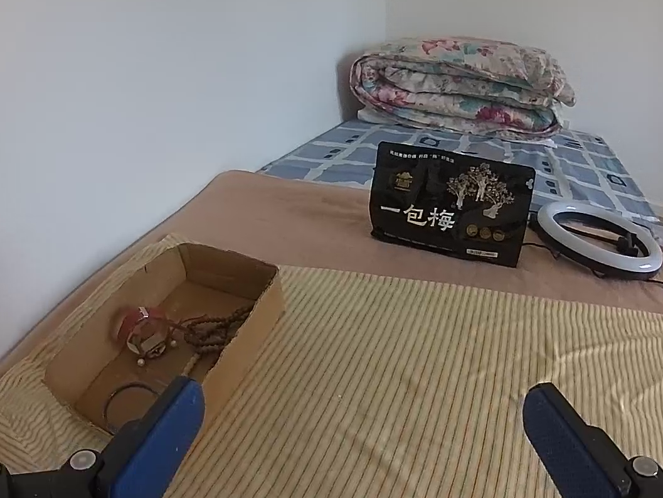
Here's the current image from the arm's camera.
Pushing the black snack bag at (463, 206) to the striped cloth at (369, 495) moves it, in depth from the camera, closer
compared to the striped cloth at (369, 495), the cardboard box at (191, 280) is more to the left in this shot.
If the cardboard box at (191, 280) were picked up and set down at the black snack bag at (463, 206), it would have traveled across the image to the right.
